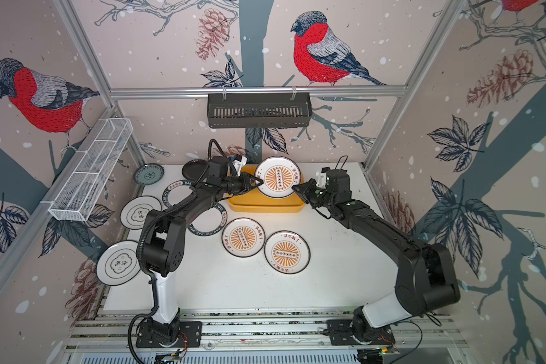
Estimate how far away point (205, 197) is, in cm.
67.3
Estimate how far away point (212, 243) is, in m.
0.947
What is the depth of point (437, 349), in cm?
75.5
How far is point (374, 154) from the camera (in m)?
1.196
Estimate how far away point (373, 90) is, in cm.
94.0
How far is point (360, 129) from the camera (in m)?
1.097
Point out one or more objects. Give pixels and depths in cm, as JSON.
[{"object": "small teal patterned plate", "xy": [149, 173], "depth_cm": 120.3}, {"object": "horizontal aluminium rail", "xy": [210, 90], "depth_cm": 96.6}, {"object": "black hanging basket", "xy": [234, 112], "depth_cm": 107.5}]
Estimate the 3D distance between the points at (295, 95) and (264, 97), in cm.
11.9
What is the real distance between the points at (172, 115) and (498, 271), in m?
1.212
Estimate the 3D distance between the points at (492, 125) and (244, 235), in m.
0.827
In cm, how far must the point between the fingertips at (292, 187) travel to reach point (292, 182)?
1.9
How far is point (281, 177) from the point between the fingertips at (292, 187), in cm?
6.0
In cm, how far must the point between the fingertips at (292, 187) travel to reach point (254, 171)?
15.4
